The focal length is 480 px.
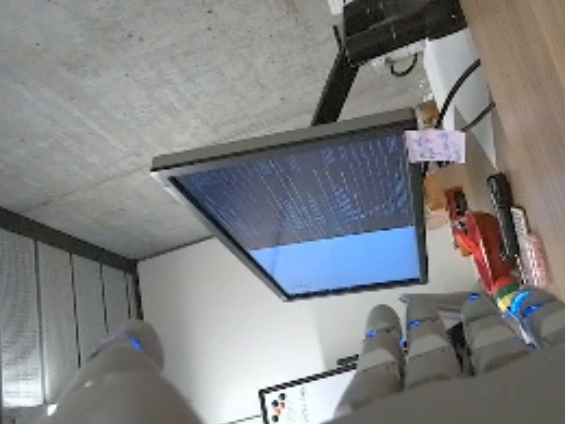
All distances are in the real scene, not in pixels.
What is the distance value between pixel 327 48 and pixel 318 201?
0.821 meters

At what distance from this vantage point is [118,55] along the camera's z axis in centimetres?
136.0

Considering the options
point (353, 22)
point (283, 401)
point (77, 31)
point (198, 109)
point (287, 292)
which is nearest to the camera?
point (353, 22)

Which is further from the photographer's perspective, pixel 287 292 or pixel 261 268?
pixel 287 292

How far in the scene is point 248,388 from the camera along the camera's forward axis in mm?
2232

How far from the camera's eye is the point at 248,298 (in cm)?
237.9

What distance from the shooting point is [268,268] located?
1017 millimetres

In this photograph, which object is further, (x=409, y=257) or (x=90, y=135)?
(x=90, y=135)

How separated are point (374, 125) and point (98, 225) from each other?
6.011 feet

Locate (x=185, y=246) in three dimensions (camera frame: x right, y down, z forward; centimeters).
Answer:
(-49.3, 18.0, 259.7)

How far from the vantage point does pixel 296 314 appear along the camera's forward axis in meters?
2.269

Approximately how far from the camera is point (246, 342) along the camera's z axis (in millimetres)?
2308

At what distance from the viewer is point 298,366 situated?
2.182 m

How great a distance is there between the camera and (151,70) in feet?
4.692

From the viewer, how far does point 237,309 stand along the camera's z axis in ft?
7.814

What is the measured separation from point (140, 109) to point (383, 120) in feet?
3.695

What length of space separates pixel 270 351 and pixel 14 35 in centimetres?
152.0

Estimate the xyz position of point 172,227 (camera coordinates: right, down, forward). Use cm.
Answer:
(-50.5, 7.7, 235.4)

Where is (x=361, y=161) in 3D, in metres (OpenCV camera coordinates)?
(0.114, -0.061, 0.668)

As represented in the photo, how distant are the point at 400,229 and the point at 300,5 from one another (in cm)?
71.7

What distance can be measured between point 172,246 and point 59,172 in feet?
2.807

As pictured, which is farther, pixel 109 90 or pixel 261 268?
pixel 109 90

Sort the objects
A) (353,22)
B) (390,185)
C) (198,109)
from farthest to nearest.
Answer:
(198,109)
(353,22)
(390,185)
